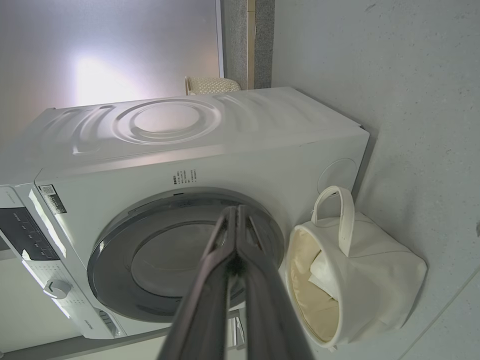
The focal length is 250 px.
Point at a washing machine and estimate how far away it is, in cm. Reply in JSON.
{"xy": [102, 193], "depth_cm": 46.6}
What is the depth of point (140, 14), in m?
1.110
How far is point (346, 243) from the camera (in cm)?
47.8
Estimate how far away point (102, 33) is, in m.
1.100
